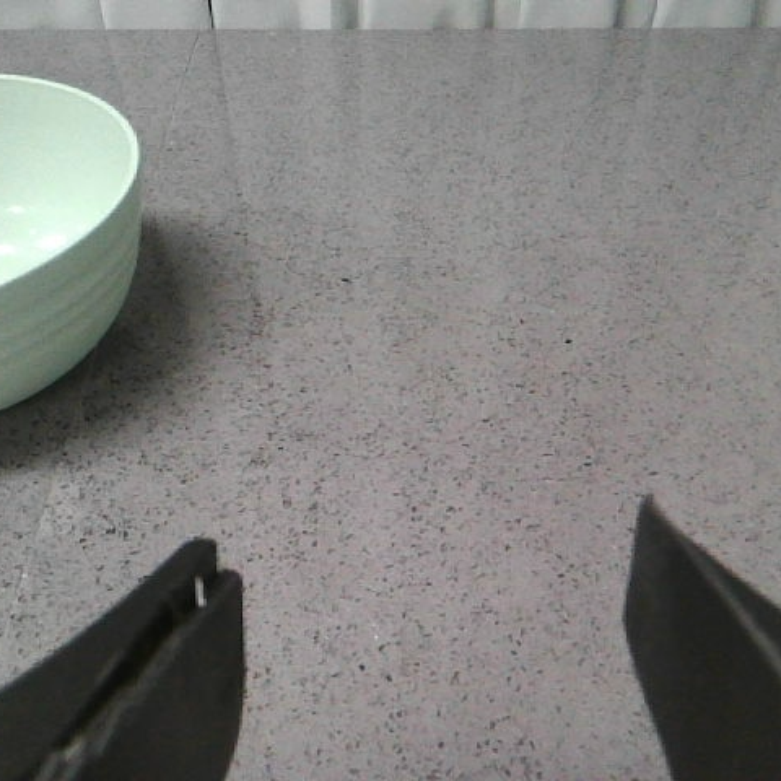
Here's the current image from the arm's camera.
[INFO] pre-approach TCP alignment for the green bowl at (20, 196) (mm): left 210 and up 9
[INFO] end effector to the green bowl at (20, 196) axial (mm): 324
